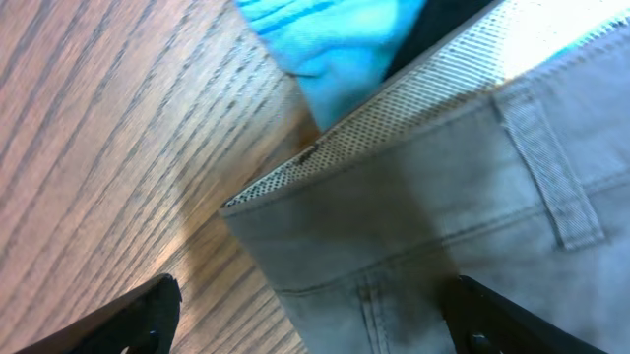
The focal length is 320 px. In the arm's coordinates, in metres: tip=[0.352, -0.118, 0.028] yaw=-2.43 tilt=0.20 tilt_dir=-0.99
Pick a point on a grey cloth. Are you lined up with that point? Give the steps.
Grey cloth: at (486, 200)
Spot straight below the gripper: (310, 265)
Gap right in the image ≈ 0.055 m
Gap up in the image ≈ 0.025 m
Image right, in the arm's axes = (cos(yaw), sin(yaw)) = (cos(-2.43), sin(-2.43)) = (-0.757, -0.653)
Image up, in the arm's axes = (-sin(yaw), cos(yaw)) = (0.653, -0.757)
Move = gap right * image right + gap up * image up = 0.055 * (-0.757, -0.653) + 0.025 * (0.653, -0.757) = (-0.025, -0.055) m
Goal = tip + move = (0.352, -0.118) + (-0.025, -0.055) = (0.327, -0.173) m
Distance to move = sqrt((-0.025)^2 + (-0.055)^2) = 0.060 m
Lined up (within 0.02 m)? 0.060 >= 0.02, so no
